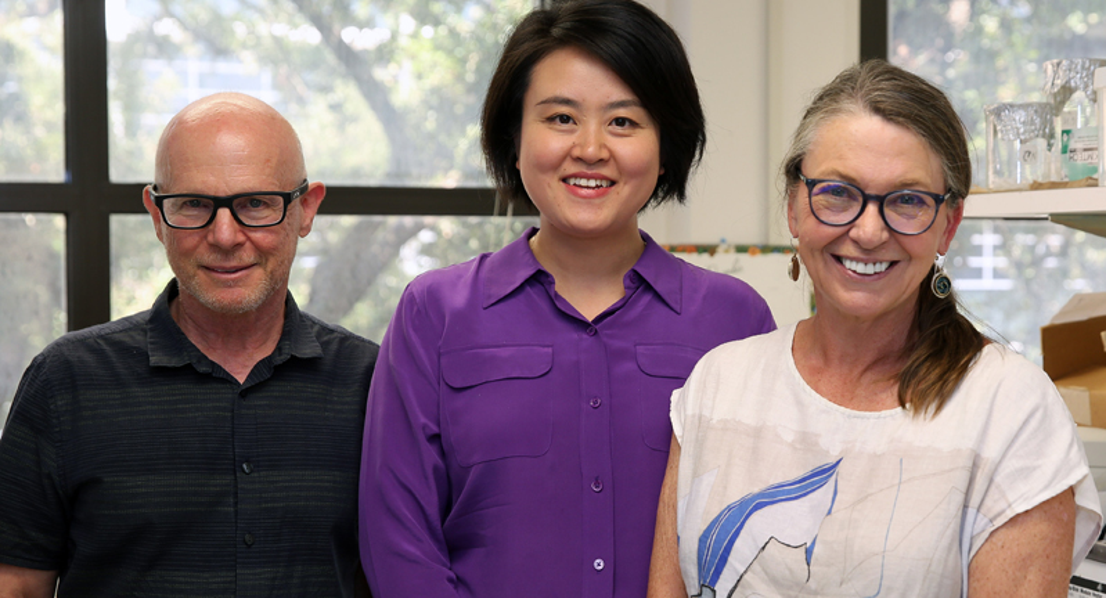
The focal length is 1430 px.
### Determine whether the surface at [953, 453] is positioned farther from the camera than the glass beaker near [1018, 144].
No.

### Camera distance of the black eyeglasses near [237, 205] (m)?
Approx. 1.44 metres.

### Range to the shirt collar near [528, 266] (m)?
Approx. 1.43 metres.

### Figure out whether the surface at [35, 500] or the surface at [86, 238] is nearer the camera.
The surface at [35, 500].

